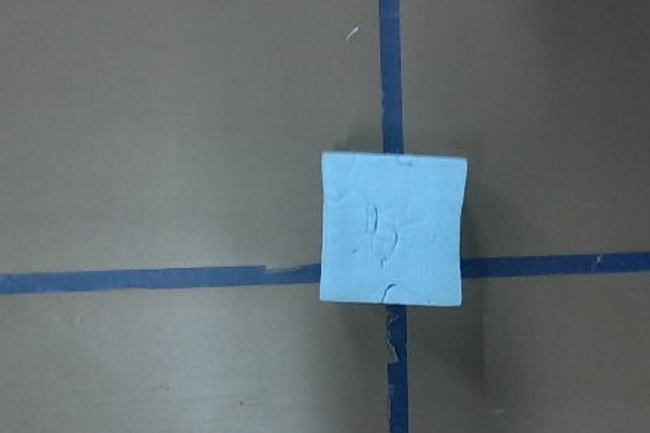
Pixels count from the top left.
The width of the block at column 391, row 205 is 0.054 meters.
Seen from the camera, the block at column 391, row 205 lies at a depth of 0.274 meters.
